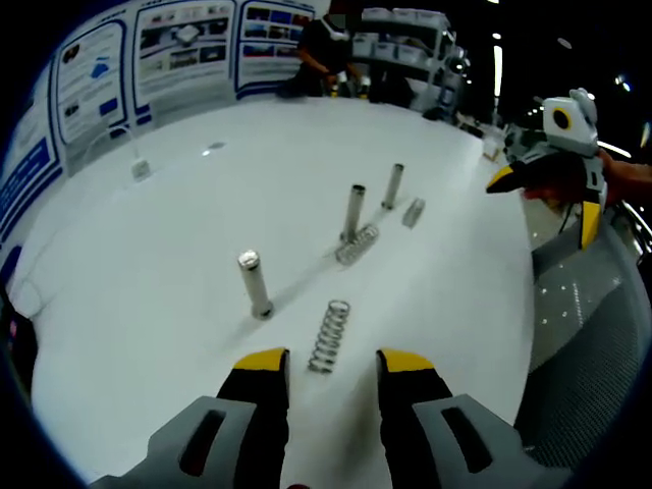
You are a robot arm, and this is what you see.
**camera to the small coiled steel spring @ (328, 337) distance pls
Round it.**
14 centimetres

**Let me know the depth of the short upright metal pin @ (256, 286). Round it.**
11 centimetres

